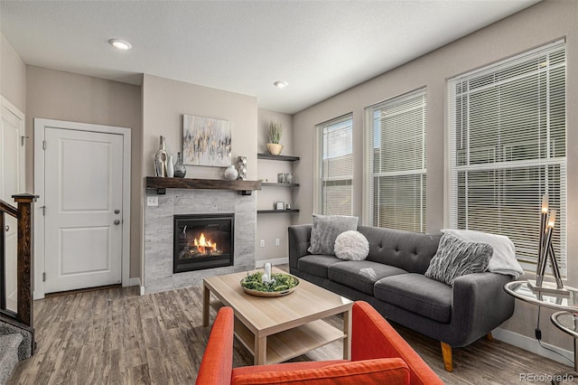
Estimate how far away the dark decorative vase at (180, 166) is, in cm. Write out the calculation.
Edges: (179, 151), (180, 177)
Physical size: about 33.1 cm
Apparent size = sqrt((180 - 179)^2 + (177 - 151)^2) = 26 px
Focal length: about 290 px
Distance = focal length * physical size / apparent size = 290 * 33.1 / 26 = 369.2 cm
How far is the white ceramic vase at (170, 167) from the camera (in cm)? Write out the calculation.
Edges: (170, 155), (170, 177)
Physical size: about 27.1 cm
Apparent size = 177 - 155 = 22 px
Distance = focal length * physical size / apparent size = 290 * 27.1 / 22 = 357.2 cm
